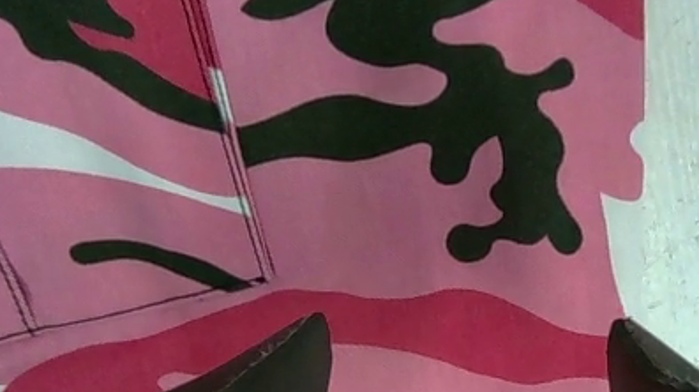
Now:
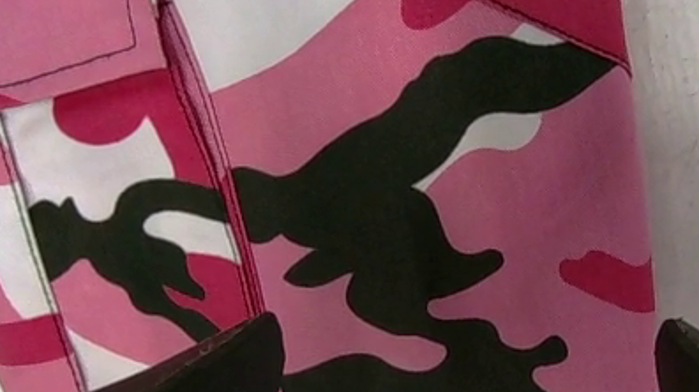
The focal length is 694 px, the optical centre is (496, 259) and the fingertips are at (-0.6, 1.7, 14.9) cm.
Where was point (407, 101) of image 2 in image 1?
out of view
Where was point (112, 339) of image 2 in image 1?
out of view
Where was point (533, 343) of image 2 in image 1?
[541, 67]
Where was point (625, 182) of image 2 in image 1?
out of view
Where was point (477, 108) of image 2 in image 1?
out of view
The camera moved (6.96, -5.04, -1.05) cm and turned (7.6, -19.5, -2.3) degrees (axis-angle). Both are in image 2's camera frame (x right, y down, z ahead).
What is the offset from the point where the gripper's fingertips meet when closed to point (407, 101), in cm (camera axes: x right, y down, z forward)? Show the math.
In image 1: out of view, so can't triangulate
Estimated depth ≈ 19.1 cm
Right of the camera = (x − centre x) × depth ÷ focal length = (407 − 496) × 19.1 ÷ 694 = -2.4 cm
Down from the camera = (y − centre y) × depth ÷ focal length = (101 − 259) × 19.1 ÷ 694 = -4.3 cm
Offset = (right, down, depth) − fingertips = (-2.4, -4.3, 19.1) − (-0.6, 1.7, 14.9) = (-1.8, -6.0, 4.2) cm
Is that point where the fingertips would close? no
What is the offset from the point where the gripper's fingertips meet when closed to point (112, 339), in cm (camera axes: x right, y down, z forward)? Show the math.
In image 1: out of view, so can't triangulate
Estimated depth ≈ 24.1 cm
Right of the camera ≈ -13.5 cm
Down from the camera ≈ 2.8 cm
Offset = (right, down, depth) − fingertips = (-13.5, 2.8, 24.1) − (-0.6, 1.7, 14.9) = (-12.9, 1.1, 9.2) cm
Is that point where the fingertips would close? no
